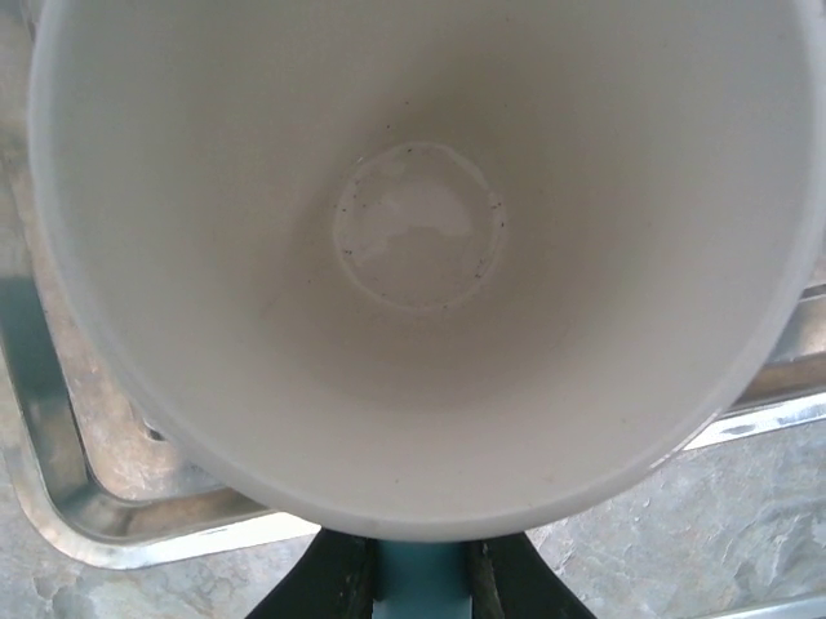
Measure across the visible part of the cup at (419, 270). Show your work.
Real size ≈ 8.5 cm
Opposite edges: (61, 270), (807, 270)
Apparent size = 807 - 61 = 746 px
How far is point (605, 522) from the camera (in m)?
0.189
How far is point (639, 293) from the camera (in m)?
0.078
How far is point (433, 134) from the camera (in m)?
0.135
